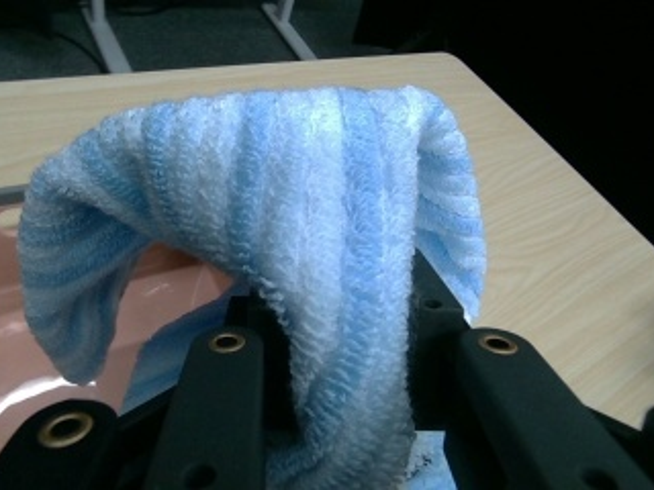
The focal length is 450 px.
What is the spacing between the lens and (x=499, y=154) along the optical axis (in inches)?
23.75

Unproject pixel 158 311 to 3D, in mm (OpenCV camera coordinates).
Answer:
(-125, 49, 320)

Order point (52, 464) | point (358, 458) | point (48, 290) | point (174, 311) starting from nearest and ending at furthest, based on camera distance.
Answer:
1. point (52, 464)
2. point (358, 458)
3. point (48, 290)
4. point (174, 311)

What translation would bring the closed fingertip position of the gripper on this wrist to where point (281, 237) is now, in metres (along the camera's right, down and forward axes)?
(-0.010, -0.009, -0.035)

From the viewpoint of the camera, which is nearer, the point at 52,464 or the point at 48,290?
the point at 52,464

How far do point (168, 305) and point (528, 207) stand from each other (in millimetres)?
432

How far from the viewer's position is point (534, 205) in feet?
1.824

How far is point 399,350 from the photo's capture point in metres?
0.079

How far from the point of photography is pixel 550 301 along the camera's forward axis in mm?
460

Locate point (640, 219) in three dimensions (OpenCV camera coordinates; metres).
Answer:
(0.522, -0.043, 0.773)

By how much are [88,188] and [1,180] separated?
1.085ft

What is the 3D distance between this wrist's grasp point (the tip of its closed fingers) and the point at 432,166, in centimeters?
4.1

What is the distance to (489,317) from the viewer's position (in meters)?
0.420

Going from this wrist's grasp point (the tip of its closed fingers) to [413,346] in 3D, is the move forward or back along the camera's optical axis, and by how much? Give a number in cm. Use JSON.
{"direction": "back", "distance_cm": 3.2}

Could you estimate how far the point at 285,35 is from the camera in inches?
74.06

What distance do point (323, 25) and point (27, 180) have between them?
193.9 centimetres

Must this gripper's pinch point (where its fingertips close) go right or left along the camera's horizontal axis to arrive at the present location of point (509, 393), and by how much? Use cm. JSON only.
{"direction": "right", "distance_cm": 2.4}

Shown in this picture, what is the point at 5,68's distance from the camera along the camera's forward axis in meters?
1.301

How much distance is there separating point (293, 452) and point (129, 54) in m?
1.746

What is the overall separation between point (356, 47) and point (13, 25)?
1316mm

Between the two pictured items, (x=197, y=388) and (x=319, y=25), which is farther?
(x=319, y=25)

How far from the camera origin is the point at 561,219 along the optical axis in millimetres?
554

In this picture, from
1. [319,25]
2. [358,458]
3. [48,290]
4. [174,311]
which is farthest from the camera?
[319,25]

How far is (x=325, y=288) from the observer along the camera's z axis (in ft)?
0.256

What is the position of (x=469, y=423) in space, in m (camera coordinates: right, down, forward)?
(0.022, 0.028, 0.071)

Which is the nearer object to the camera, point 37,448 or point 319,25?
point 37,448
